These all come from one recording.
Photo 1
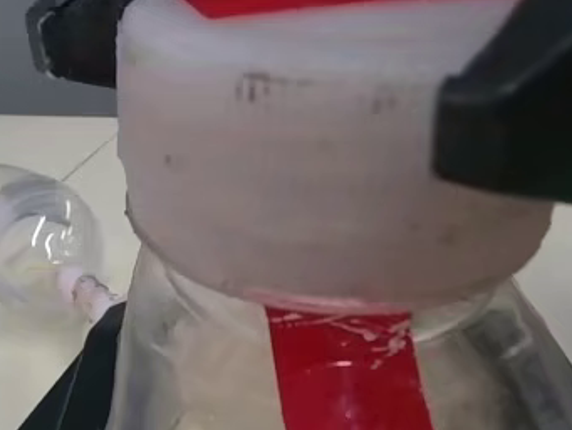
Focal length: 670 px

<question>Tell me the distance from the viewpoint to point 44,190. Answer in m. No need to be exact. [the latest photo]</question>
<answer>0.31 m</answer>
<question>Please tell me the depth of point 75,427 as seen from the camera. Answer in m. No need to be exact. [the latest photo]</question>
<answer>0.06 m</answer>
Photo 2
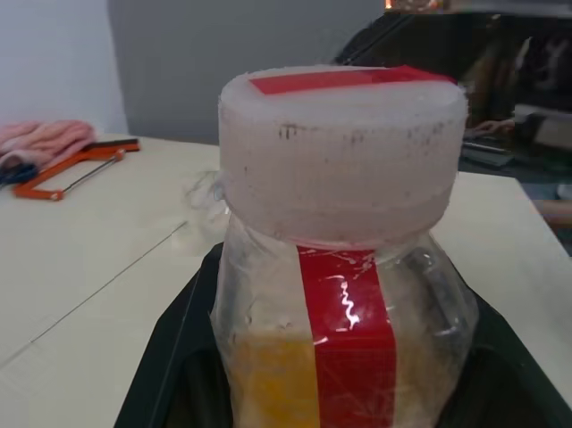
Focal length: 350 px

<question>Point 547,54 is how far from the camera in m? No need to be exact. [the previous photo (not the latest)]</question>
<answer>0.06 m</answer>
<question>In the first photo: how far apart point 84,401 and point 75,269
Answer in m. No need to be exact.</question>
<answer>0.24 m</answer>
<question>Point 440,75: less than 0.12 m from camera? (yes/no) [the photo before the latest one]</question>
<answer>yes</answer>
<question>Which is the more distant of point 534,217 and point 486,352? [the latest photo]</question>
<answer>point 534,217</answer>
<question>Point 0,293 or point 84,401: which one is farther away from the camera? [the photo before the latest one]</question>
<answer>point 0,293</answer>
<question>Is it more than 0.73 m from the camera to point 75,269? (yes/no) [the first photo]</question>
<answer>no</answer>
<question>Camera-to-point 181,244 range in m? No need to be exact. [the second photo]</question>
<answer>0.36 m</answer>
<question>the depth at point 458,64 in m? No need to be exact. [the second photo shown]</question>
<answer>0.09 m</answer>
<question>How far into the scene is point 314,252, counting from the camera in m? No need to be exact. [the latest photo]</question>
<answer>0.06 m</answer>
